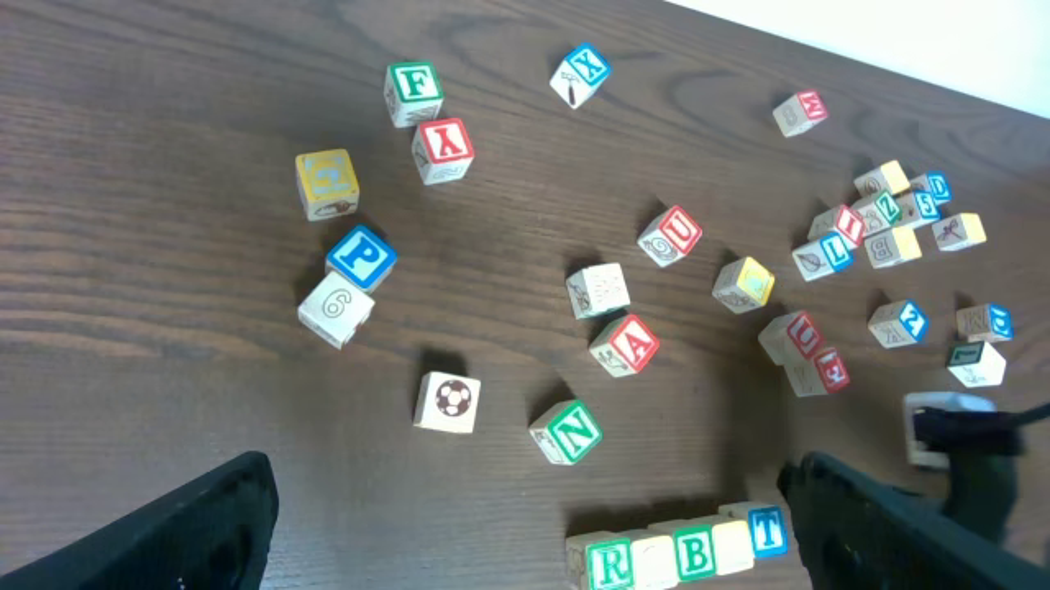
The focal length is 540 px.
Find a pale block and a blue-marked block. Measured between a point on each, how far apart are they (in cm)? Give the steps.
Pale block: pixel (450, 392), depth ≈ 30.5 cm
Blue-marked block: pixel (363, 259), depth ≈ 30.6 cm
Gap in the image plane ≈ 9.1 cm
Depth gap = 30.6 - 30.5 = 0.1 cm
Total distance = sqrt(gap in the image plane^2 + depth gap^2) = sqrt(9.1^2 + 0.1^2) = 9.1 cm
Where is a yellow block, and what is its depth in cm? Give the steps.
Pixel: (325, 174)
Opposite edges: (298, 180), (353, 171)
Size in the image = sqrt((353 - 298)^2 + (180 - 171)^2) = 56 px
Real size ≈ 3.1 cm
Depth = focal length * real size / size in the image = 540 * 3.1 / 56 = 29.9 cm
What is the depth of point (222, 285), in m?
0.304
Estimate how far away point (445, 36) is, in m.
0.405
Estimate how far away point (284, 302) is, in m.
0.314
